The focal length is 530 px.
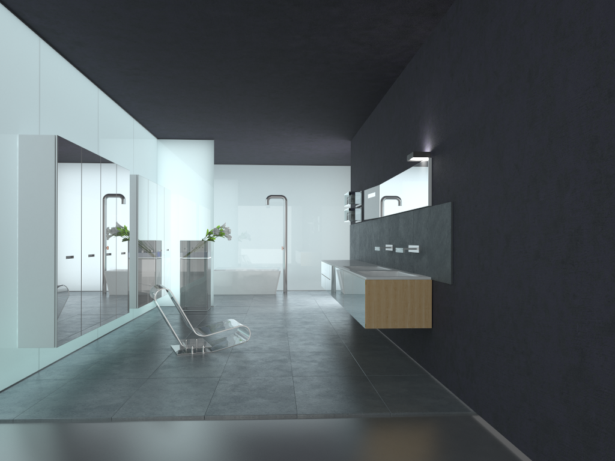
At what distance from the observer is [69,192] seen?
5862mm

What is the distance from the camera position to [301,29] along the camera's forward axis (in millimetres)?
5802

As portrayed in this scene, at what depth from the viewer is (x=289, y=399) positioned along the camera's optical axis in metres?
4.95

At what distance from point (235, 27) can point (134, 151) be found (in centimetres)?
497

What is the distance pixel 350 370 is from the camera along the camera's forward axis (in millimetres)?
6064

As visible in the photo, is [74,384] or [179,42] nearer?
[74,384]

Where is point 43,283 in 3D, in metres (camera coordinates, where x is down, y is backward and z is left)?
(0.43, -5.53, 2.74)

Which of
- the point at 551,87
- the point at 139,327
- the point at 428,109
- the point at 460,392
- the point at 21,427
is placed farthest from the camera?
the point at 139,327

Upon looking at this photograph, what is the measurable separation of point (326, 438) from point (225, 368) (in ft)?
7.89

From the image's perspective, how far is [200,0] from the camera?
16.8ft

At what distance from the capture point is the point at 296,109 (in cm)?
933

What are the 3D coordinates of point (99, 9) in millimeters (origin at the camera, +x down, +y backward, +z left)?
(-2327, -5320, 2079)

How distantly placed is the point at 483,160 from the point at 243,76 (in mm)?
4212

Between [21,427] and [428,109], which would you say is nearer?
[21,427]

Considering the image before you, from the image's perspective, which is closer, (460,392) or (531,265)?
(531,265)

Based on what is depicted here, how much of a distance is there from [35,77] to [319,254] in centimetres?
1091

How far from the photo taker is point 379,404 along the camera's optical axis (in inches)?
189

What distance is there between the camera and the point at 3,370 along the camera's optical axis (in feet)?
17.2

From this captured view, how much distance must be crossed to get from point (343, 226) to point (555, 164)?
12834 mm

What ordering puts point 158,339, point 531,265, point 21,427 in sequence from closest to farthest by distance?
1. point 531,265
2. point 21,427
3. point 158,339

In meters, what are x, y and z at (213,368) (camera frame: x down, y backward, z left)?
(1.46, -6.13, 1.08)

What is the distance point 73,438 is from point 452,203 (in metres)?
3.84

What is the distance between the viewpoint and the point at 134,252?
8.79 meters
